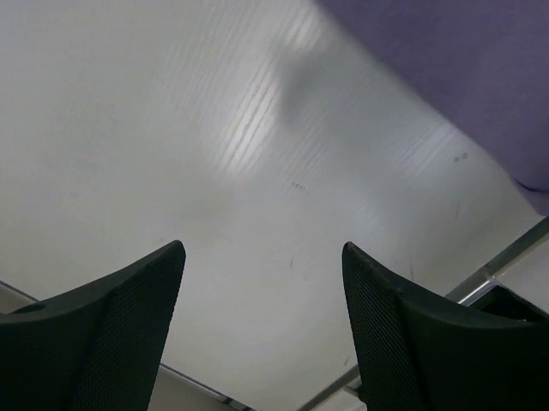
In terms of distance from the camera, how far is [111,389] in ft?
0.280

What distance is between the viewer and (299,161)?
0.255 metres

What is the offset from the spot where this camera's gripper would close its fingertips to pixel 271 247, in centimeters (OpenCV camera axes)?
(0.3, 1.8, 15.0)

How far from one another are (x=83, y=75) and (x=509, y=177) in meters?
0.319

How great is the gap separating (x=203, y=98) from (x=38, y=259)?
262mm

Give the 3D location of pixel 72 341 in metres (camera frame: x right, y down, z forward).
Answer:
(-0.042, 0.027, 0.069)

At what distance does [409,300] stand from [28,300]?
0.465 meters

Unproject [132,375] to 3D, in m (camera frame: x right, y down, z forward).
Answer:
(-0.042, 0.049, 0.098)

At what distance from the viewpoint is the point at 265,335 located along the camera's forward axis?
0.359 metres

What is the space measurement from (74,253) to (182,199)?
0.144 metres

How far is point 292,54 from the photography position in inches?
8.62

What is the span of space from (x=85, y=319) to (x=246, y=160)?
199mm

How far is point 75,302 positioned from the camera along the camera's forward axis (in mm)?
79

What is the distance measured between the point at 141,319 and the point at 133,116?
7.78 inches

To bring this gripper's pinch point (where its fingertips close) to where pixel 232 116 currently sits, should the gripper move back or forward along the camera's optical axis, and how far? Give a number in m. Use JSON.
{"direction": "forward", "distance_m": 0.096}

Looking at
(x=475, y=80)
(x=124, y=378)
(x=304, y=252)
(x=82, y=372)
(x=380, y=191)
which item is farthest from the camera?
(x=304, y=252)

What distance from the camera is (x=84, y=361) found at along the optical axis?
0.073 metres

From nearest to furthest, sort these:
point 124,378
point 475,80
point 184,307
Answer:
point 124,378 < point 475,80 < point 184,307

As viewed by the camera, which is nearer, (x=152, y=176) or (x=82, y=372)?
(x=82, y=372)

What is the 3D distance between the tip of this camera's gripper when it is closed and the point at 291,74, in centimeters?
13.2

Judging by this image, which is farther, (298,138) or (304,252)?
(304,252)

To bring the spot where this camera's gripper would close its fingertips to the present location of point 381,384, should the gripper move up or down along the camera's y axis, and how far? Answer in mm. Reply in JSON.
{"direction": "down", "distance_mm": 33}

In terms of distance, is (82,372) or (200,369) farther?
(200,369)

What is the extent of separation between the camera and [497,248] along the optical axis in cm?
26.8

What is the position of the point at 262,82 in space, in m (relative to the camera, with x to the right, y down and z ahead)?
(-0.009, -0.087, 0.231)

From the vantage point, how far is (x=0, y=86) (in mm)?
260

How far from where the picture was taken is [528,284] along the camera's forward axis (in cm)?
27.5
